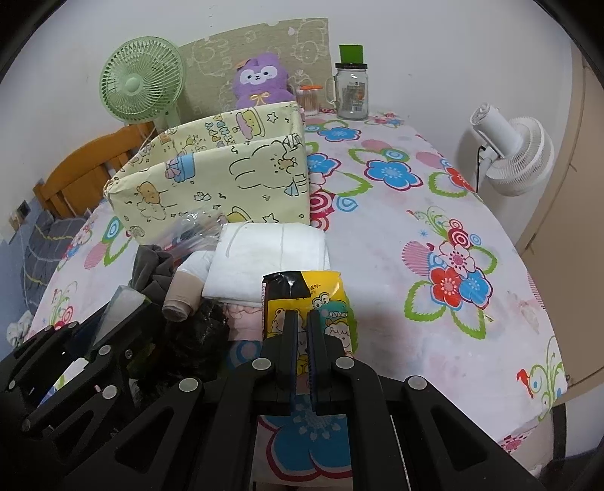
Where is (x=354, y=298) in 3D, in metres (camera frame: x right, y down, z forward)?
(0.042, 0.030, 0.173)

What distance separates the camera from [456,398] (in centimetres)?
11.0

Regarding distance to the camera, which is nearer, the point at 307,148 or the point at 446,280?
the point at 446,280

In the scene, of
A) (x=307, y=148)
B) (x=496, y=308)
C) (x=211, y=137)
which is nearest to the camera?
(x=496, y=308)

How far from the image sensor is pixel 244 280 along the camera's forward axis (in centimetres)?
16.0

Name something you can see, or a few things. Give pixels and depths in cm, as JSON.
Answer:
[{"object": "beige roll", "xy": [181, 295], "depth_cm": 14.5}, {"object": "table", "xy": [415, 234], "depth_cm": 20.9}]

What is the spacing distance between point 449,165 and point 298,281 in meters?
0.335

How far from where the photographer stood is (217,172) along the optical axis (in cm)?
16.2

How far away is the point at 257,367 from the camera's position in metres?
0.075

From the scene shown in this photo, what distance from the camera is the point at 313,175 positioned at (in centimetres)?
29.3

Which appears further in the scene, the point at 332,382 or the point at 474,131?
the point at 474,131

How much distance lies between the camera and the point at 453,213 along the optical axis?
22.4cm

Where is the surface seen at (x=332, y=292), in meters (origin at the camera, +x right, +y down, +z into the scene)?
(0.018, 0.019, 0.134)

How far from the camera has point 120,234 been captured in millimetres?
273

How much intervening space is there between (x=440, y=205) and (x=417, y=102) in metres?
0.517

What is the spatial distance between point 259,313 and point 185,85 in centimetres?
69.0

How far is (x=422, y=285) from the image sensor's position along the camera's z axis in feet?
0.565

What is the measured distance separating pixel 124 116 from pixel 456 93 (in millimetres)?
902
